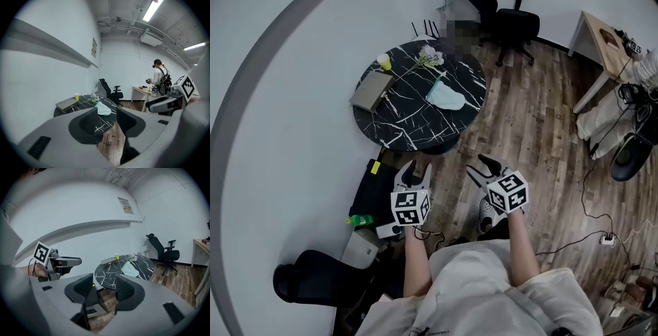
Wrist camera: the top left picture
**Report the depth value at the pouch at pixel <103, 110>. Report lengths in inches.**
18.1 in

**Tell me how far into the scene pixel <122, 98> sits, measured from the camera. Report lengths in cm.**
216.6 cm

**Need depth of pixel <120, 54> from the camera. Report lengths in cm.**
190.1 cm

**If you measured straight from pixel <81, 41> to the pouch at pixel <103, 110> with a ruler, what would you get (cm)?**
108.6 cm

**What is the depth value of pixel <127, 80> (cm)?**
202.7 cm

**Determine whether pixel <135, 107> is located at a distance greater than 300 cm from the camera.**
no

